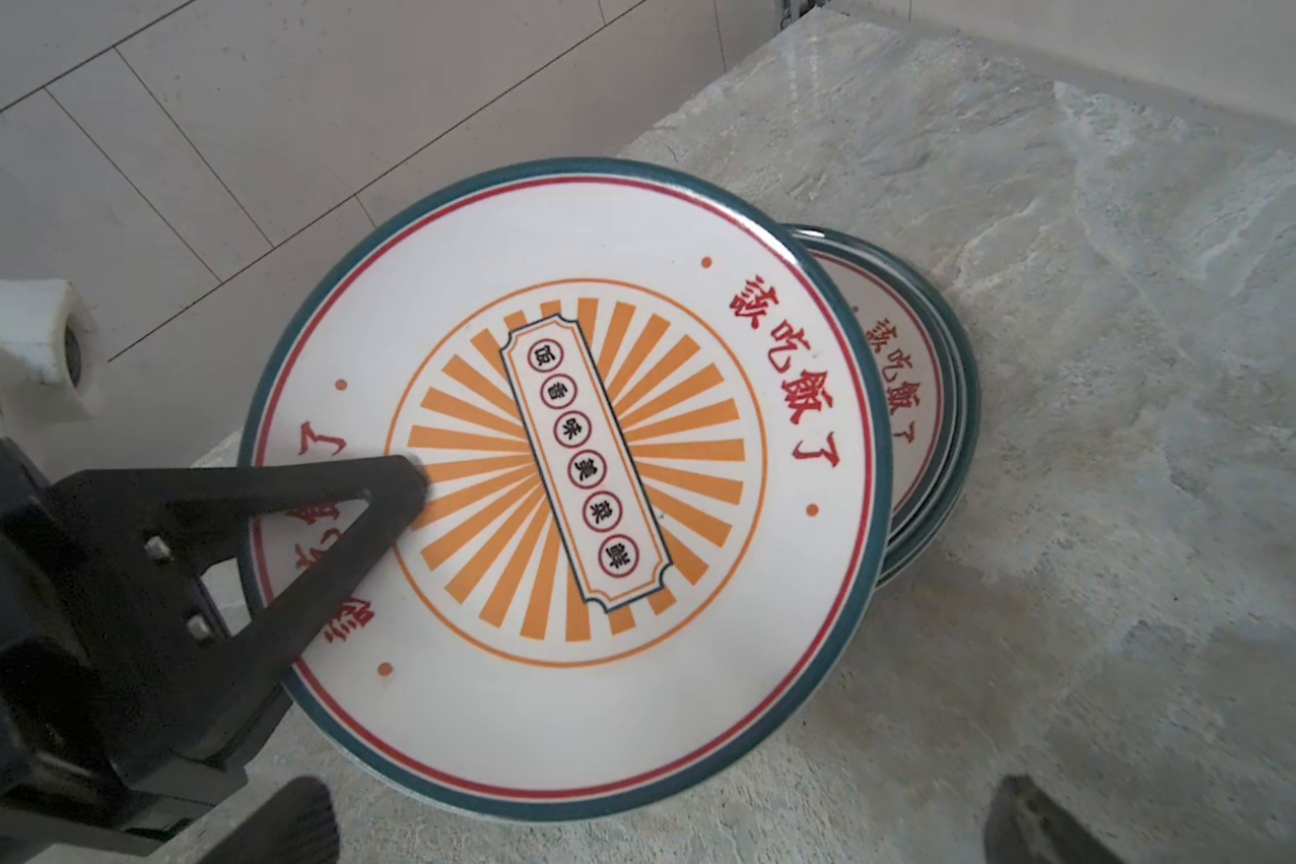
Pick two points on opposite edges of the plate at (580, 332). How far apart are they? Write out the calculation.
True size: about 17.8 cm
Edge pixels: (507, 168), (639, 804)
Apparent size = sqrt((639 - 507)^2 + (804 - 168)^2) = 650 px
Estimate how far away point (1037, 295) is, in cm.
32.4
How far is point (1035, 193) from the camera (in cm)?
36.0
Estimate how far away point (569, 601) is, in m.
0.185
